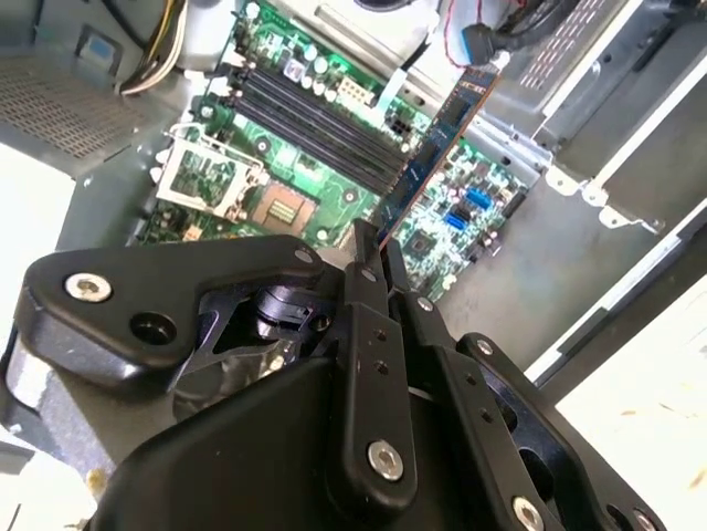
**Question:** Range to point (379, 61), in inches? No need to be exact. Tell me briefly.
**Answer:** From the lens, point (379, 61) is about 12 in away.

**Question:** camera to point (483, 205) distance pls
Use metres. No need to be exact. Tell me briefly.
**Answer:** Point (483, 205) appears at a camera distance of 0.34 m.

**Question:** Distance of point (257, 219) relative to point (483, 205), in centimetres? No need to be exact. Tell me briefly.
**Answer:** A string stretched from point (483, 205) to point (257, 219) would measure 18 cm.

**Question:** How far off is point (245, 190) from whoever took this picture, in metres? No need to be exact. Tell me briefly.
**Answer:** From where the picture was taken, point (245, 190) is about 0.33 m away.

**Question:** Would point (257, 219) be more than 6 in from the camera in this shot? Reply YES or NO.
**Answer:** YES

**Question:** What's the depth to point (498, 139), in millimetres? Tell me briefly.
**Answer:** From where the picture was taken, point (498, 139) is about 331 mm away.

